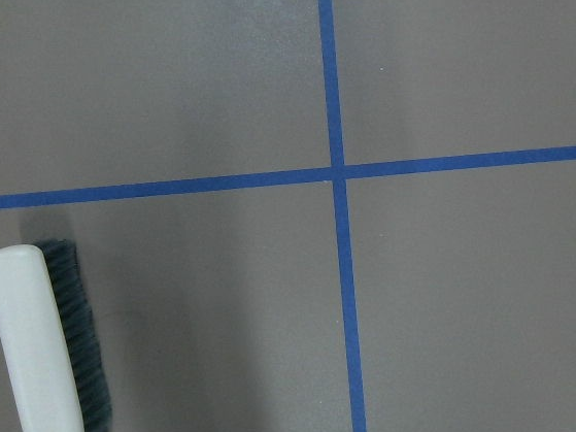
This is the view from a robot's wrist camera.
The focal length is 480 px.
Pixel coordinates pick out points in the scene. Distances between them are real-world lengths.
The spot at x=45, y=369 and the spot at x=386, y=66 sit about 12.1 in from each other.
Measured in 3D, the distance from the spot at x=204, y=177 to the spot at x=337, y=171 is 3.9 in.
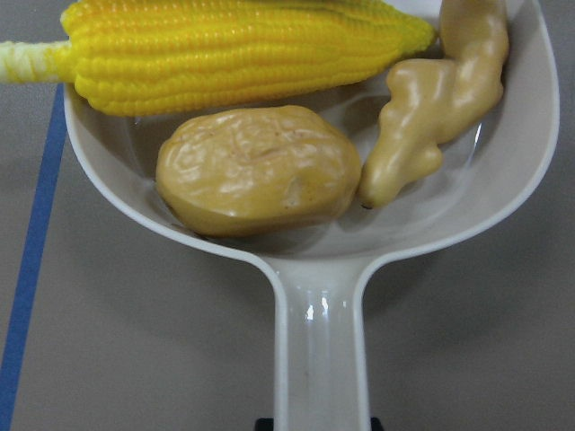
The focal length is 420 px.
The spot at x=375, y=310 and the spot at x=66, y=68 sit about 6.8 in from each other.
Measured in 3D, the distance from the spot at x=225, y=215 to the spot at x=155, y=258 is 2.6 in.
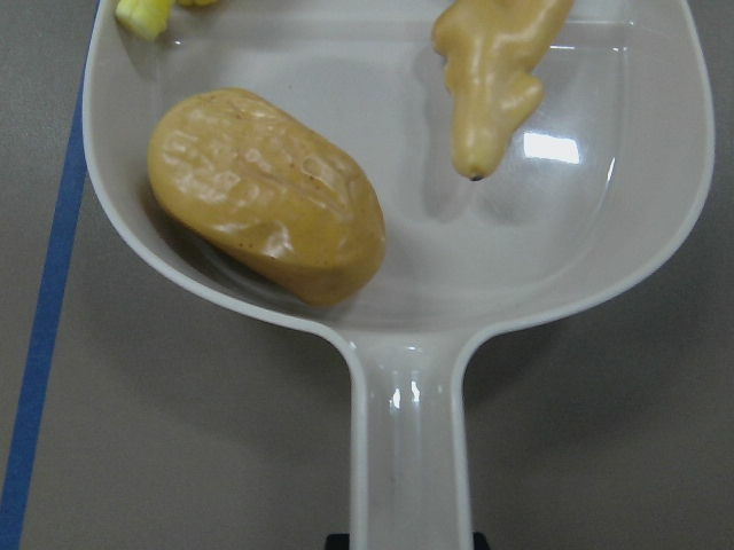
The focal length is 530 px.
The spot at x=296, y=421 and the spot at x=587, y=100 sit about 7.2 in from each other.
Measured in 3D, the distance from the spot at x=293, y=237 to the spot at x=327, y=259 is 0.5 in.
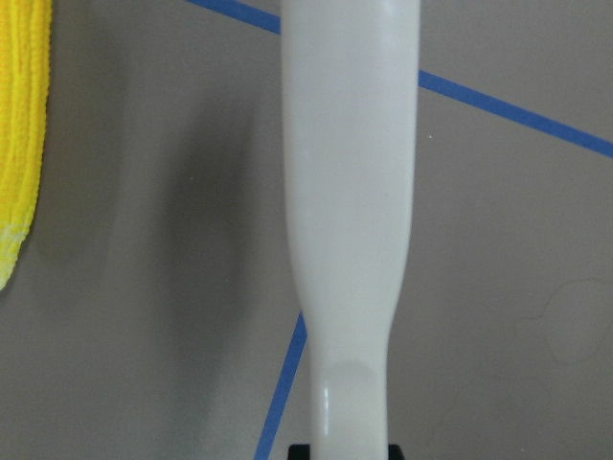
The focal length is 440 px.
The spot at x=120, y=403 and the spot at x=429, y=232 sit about 9.2 in from each other.
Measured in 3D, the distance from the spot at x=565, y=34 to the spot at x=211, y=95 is 9.4 in.
